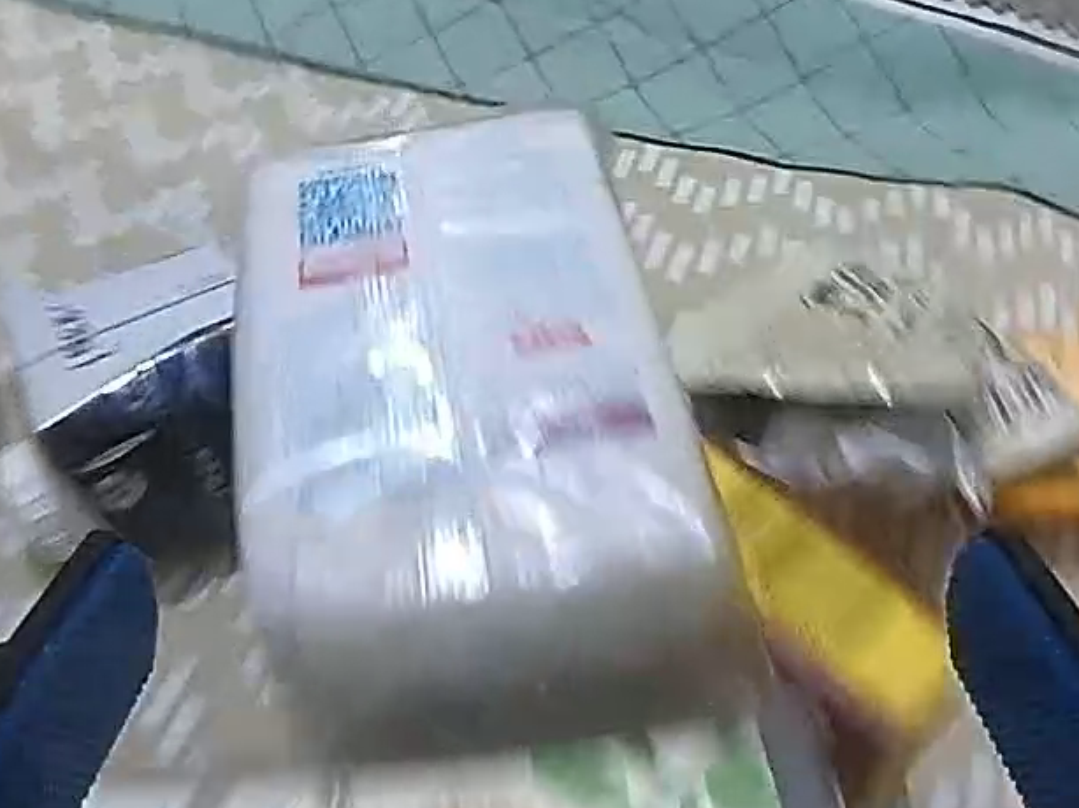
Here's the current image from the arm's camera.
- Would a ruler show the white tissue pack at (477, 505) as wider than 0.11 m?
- no
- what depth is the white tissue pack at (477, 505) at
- 13 cm
